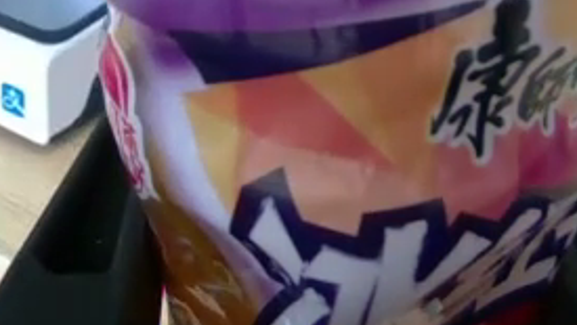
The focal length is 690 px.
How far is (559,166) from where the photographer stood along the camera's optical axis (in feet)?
0.244

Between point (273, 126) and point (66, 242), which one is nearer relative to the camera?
point (273, 126)

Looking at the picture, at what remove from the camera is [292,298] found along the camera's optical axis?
0.255 ft

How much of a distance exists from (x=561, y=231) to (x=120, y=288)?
51 mm

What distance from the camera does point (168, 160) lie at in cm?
7.5

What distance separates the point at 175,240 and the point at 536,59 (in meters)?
0.045

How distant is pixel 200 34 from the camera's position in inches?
2.49

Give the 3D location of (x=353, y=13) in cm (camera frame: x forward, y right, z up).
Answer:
(5.9, 0.6, 1.3)

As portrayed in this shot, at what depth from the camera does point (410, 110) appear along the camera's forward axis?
6.5 cm

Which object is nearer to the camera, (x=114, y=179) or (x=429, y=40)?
(x=429, y=40)

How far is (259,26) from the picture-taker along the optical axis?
0.199 ft

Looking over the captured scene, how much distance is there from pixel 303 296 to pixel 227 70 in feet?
0.090

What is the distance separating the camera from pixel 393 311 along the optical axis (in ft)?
0.257

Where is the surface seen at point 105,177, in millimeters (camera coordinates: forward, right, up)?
(97, -26, -2)

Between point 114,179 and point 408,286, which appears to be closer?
point 408,286

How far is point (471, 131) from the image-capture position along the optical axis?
67 millimetres

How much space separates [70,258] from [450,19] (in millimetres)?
55

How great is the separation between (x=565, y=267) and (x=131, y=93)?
0.055 m

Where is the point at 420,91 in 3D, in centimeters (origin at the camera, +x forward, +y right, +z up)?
(6.4, 1.2, 0.7)

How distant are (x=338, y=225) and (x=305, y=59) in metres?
0.019

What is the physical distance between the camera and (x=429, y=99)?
0.211 ft
